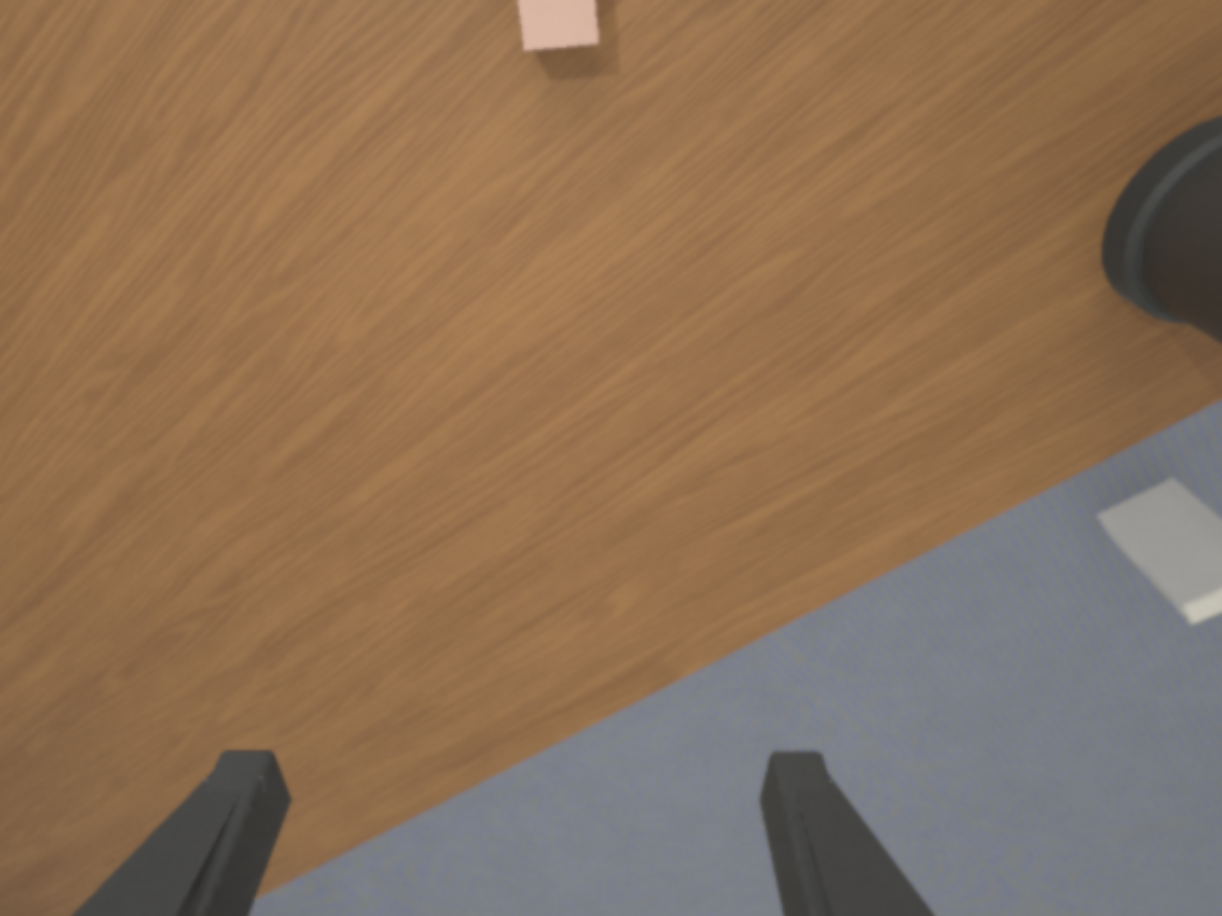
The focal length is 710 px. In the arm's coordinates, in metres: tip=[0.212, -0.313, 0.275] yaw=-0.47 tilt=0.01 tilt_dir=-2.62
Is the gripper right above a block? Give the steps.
Block: at (557, 1)
Spot straight below the gripper: (571, 268)
Gap right in the image ≈ -0.004 m
Gap up in the image ≈ 0.108 m
Image right, in the arm's axes = (cos(yaw), sin(yaw)) = (cos(-0.47), sin(-0.47)) = (0.892, -0.453)
Image up, in the arm's axes = (-sin(yaw), cos(yaw)) = (0.453, 0.892)
Move = gap right × image right + gap up × image up = -0.004 × (0.892, -0.453) + 0.108 × (0.453, 0.892) = (0.045, 0.098) m
Target = tip + move = (0.212, -0.313) + (0.045, 0.098) = (0.257, -0.215) m
Distance to move = √(0.045² + 0.098²) = 0.108 m
Lined up (within 0.02 m)? 0.108 ≥ 0.02, so no
